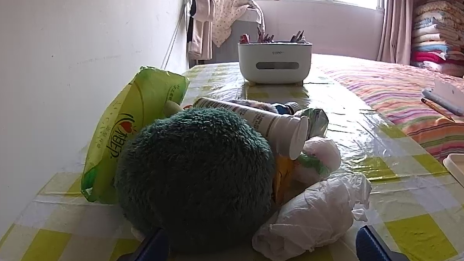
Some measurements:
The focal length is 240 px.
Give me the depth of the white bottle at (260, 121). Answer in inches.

6.9 in

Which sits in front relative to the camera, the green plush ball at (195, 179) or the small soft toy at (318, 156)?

the green plush ball

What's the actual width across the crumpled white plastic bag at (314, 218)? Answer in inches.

1.7 in

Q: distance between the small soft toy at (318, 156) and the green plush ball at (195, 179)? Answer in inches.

4.7 in

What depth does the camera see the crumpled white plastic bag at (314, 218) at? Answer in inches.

6.1 in

